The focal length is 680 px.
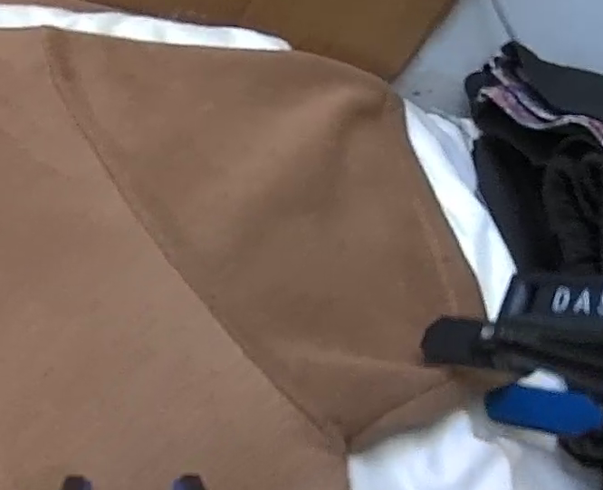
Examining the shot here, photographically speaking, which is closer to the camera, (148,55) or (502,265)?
(148,55)

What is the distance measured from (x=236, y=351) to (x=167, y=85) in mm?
134

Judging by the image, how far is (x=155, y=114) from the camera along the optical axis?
0.279 metres

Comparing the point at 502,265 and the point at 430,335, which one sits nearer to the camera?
the point at 430,335

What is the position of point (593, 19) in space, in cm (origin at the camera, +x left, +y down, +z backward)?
(-22.4, -16.8, -44.5)

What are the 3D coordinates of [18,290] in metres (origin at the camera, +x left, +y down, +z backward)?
(0.088, 0.013, -0.195)

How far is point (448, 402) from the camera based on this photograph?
0.859 feet

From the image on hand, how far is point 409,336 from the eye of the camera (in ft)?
0.902

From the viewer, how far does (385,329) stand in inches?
10.62

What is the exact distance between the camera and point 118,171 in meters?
0.249

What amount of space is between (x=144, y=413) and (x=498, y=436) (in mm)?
154

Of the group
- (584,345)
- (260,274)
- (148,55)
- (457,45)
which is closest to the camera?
(584,345)

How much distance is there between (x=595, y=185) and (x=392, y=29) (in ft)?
0.569

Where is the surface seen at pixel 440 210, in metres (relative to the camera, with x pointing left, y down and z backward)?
(-0.073, -0.019, -0.343)

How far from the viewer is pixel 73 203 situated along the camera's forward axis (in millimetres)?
228

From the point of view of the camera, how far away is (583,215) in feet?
0.996

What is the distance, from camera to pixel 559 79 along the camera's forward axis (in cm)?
34.6

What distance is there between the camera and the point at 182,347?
21.4 cm

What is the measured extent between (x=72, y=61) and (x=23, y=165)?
70 mm

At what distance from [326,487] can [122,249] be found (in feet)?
0.350

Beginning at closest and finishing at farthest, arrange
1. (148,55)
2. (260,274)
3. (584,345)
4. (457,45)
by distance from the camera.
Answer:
(584,345), (260,274), (148,55), (457,45)

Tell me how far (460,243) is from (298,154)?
0.098 meters

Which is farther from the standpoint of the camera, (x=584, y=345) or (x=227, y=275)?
(x=227, y=275)
